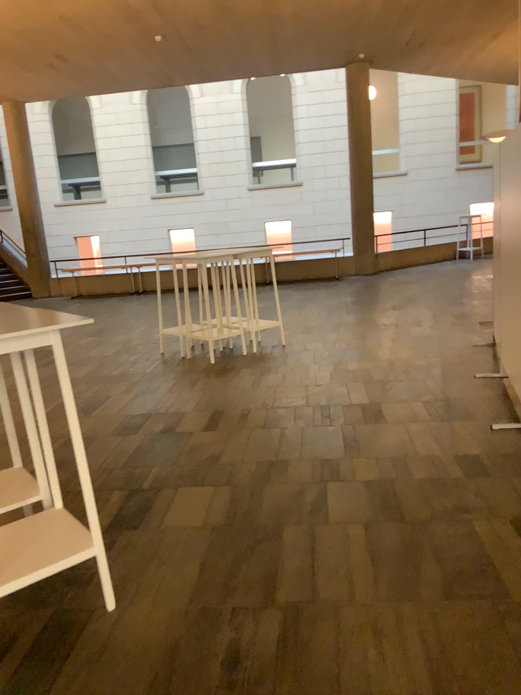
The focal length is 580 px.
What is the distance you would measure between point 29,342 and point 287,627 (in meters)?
1.40

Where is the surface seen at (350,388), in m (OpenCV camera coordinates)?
(0.78, 0.42, 4.96)

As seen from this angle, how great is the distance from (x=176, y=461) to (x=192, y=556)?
1143 millimetres

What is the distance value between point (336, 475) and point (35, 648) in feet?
5.92

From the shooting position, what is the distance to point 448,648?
1953 mm

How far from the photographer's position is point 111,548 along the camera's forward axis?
2742mm

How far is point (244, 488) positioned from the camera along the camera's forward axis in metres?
3.27

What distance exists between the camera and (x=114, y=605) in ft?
7.62

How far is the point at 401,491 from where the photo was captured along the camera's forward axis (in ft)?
10.1

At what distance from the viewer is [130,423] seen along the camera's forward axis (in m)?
4.51

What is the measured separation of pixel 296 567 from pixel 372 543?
386mm

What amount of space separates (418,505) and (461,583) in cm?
65

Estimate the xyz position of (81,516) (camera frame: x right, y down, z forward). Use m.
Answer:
(-0.84, 0.84, 2.74)

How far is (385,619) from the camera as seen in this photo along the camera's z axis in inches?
83.6

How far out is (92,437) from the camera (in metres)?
4.28

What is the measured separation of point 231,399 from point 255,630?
9.46 feet

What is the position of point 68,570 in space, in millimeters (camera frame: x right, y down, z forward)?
(-874, 1051, 2631)

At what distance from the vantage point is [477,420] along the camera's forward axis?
3.97 m
